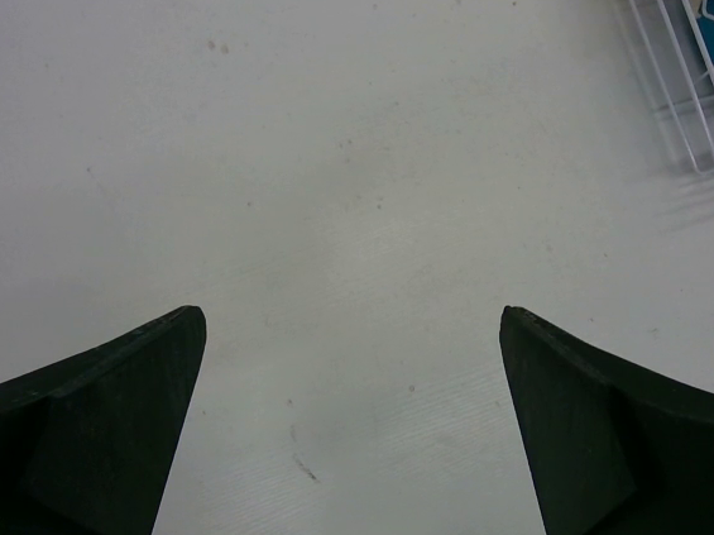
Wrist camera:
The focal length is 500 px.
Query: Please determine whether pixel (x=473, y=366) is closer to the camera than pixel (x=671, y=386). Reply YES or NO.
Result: NO
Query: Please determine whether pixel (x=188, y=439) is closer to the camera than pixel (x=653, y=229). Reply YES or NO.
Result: YES
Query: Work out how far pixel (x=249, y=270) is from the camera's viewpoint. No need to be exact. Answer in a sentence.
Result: The depth of pixel (x=249, y=270) is 37 cm.
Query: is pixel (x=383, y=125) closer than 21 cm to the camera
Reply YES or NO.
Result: NO
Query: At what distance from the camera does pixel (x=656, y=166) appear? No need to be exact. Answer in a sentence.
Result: Seen from the camera, pixel (x=656, y=166) lies at a depth of 42 cm.
